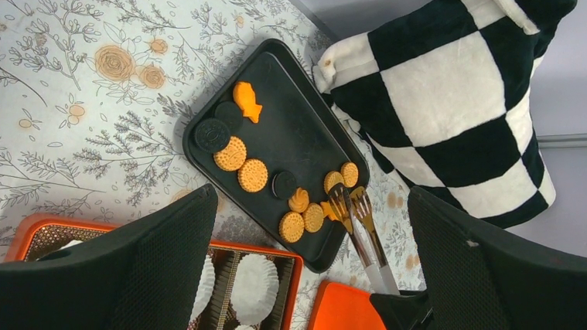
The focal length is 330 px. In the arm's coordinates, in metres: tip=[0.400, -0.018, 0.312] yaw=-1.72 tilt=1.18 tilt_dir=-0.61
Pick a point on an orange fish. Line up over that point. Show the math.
Orange fish: at (244, 93)
Going straight down, the gripper lands at: (106, 184)
Error right in the image: about 0.158 m
Error up in the image: about 0.128 m
Image right, in the arm's axes = (cos(yaw), sin(yaw)) = (cos(-1.72), sin(-1.72)) = (-0.149, -0.989)
Image up, in the arm's axes = (-sin(yaw), cos(yaw)) = (0.989, -0.149)
Move = error right * image right + error up * image up = 0.158 * (-0.149, -0.989) + 0.128 * (0.989, -0.149) = (0.103, -0.175) m
Goal = tip + move = (0.400, -0.018) + (0.103, -0.175) = (0.503, -0.193) m
Distance to move = sqrt(0.103^2 + (-0.175)^2) = 0.203 m
Already lined up (within 0.02 m)? 0.203 >= 0.02, so no
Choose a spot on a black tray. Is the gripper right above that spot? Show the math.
Black tray: at (298, 140)
Going straight down, the gripper lands at: (106, 184)
Error right in the image: about 0.279 m
Error up in the image: about 0.075 m
Image right, in the arm's axes = (cos(yaw), sin(yaw)) = (cos(-1.72), sin(-1.72)) = (-0.149, -0.989)
Image up, in the arm's axes = (-sin(yaw), cos(yaw)) = (0.989, -0.149)
Move = error right * image right + error up * image up = 0.279 * (-0.149, -0.989) + 0.075 * (0.989, -0.149) = (0.033, -0.287) m
Goal = tip + move = (0.400, -0.018) + (0.033, -0.287) = (0.433, -0.305) m
Distance to move = sqrt(0.033^2 + (-0.287)^2) = 0.289 m
Lined up (within 0.02 m)? 0.289 >= 0.02, so no
